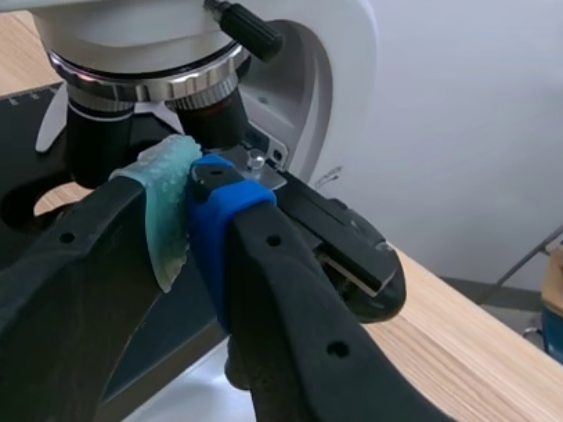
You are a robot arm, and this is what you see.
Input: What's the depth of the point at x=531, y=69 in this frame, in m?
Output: That's 1.142 m.
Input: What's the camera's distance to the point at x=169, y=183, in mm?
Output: Around 113 mm.
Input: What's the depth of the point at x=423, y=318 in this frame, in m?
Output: 0.467 m.
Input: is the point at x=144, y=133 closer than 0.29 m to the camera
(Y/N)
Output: Y
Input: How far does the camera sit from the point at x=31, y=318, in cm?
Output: 7.2 cm.
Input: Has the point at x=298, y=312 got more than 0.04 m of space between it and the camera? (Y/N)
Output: Y
